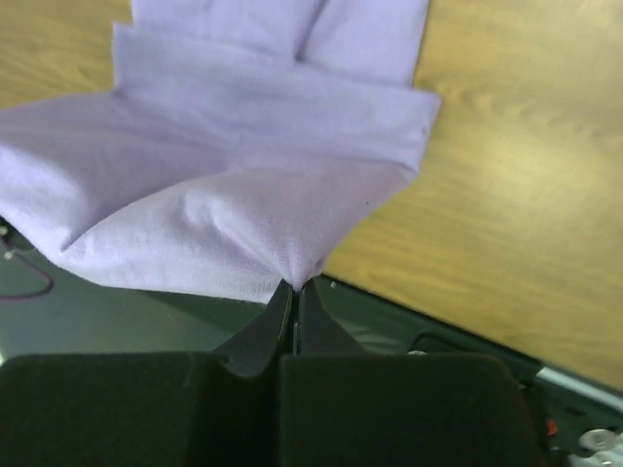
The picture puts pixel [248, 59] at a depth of 28.4 centimeters.
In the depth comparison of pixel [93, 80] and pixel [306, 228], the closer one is pixel [306, 228].
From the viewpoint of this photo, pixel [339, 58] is 26.8 centimeters away.
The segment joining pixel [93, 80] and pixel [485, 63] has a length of 32.4 centimeters.
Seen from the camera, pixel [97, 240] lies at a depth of 16.5 centimeters.
